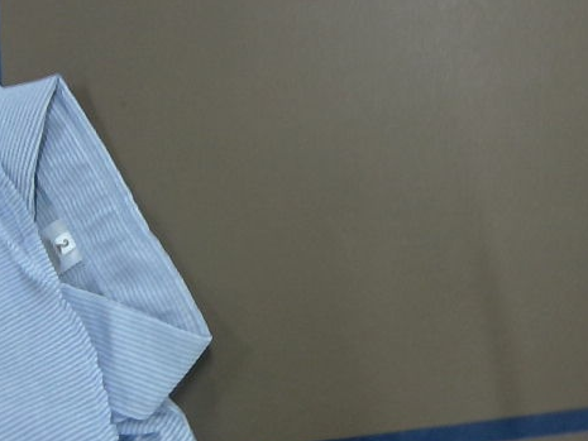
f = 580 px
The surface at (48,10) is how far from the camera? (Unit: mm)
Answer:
318mm
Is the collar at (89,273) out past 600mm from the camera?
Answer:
no
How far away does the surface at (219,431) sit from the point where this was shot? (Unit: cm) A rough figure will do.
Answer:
27cm
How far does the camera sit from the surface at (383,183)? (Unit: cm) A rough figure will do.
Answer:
28cm
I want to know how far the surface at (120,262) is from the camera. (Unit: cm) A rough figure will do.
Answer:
28cm
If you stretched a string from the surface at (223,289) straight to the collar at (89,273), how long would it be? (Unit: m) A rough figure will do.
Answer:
0.07m
